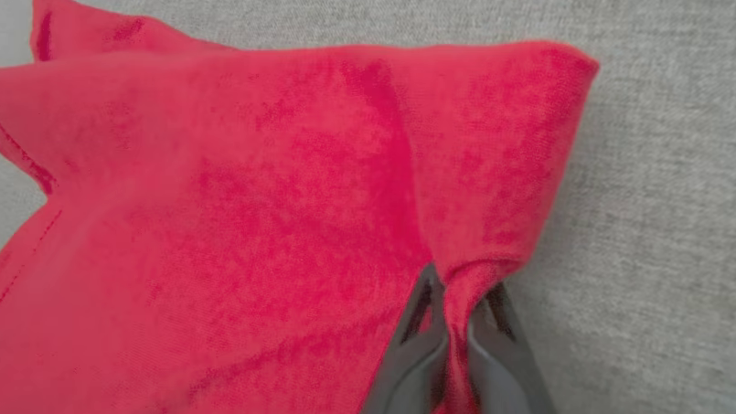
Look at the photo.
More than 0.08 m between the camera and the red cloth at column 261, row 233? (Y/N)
Y
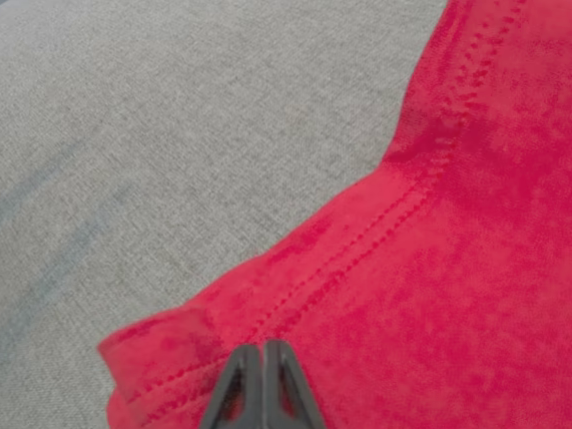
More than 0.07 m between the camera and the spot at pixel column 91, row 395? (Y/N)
Y
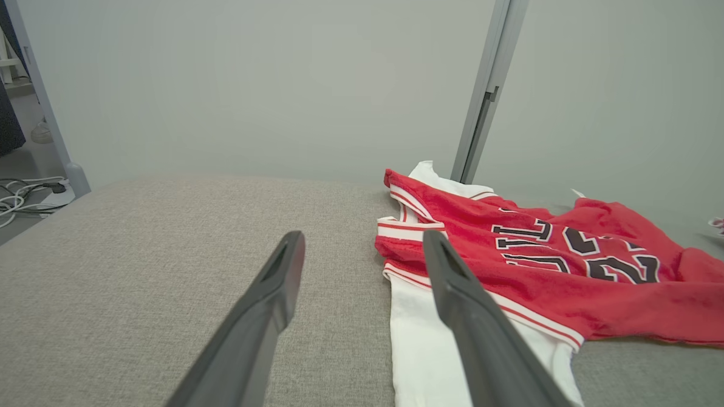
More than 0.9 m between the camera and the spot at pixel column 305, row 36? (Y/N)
N
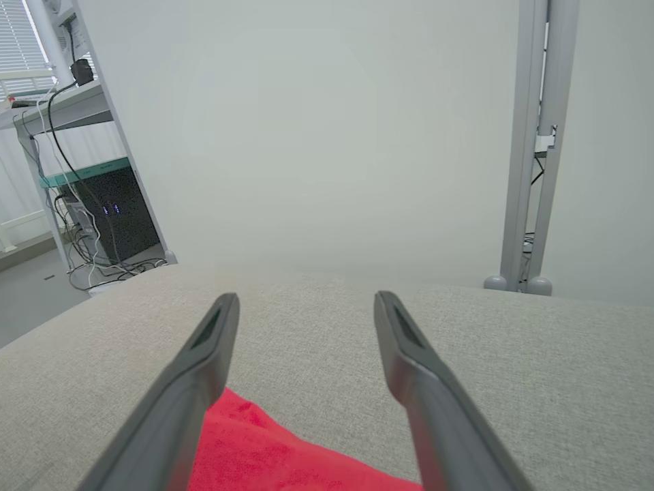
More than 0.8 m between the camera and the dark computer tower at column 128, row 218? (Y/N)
Y
